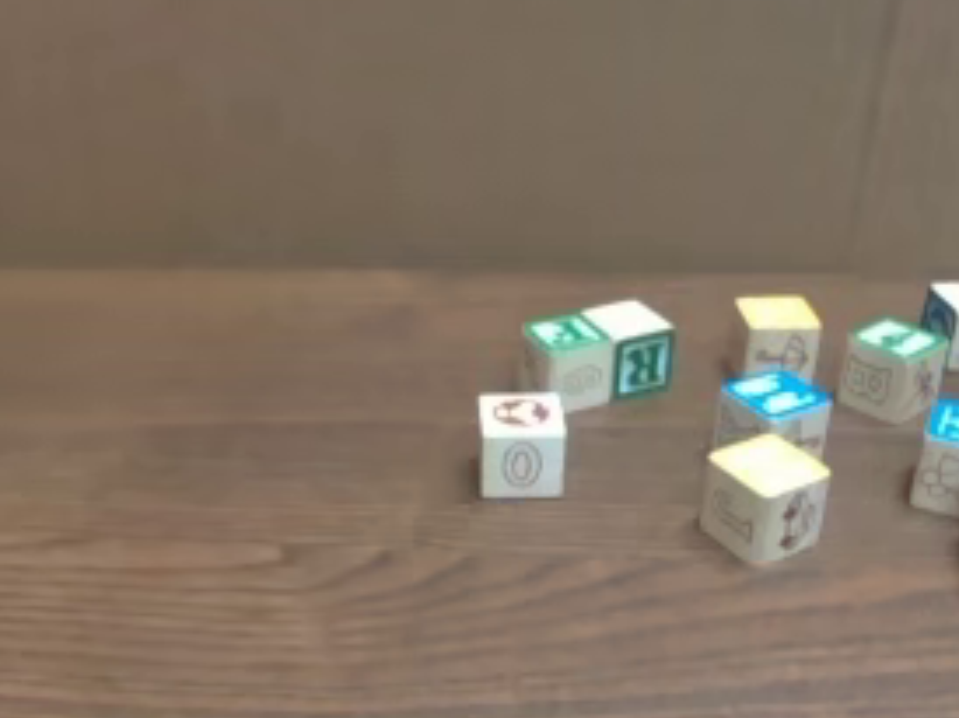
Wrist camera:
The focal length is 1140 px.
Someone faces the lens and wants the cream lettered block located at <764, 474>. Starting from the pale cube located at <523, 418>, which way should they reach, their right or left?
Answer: left
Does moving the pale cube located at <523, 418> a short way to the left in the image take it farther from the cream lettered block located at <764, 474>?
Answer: yes
